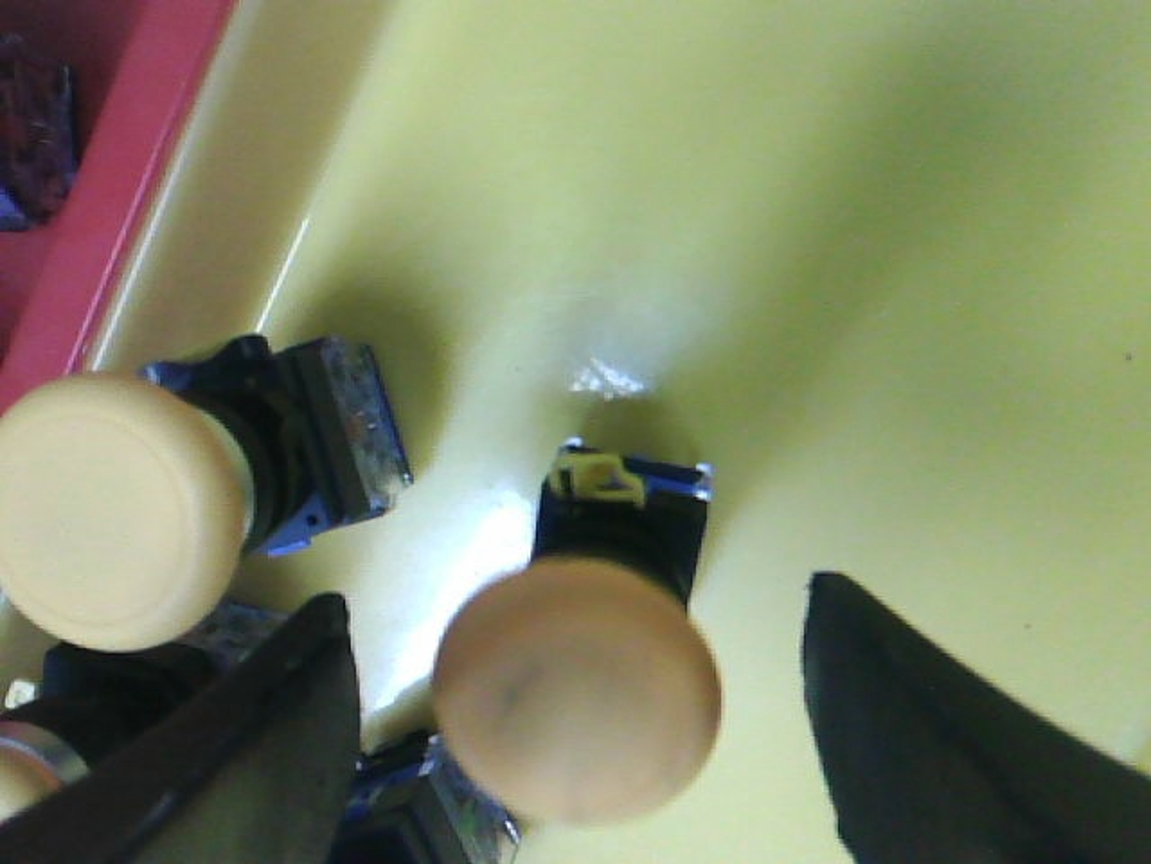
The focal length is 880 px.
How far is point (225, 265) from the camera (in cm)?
18.0
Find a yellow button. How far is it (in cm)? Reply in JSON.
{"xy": [126, 486], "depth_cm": 11.4}
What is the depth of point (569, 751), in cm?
11.9
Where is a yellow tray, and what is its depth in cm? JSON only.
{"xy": [820, 251], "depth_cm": 17.2}
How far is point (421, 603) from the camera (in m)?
0.19
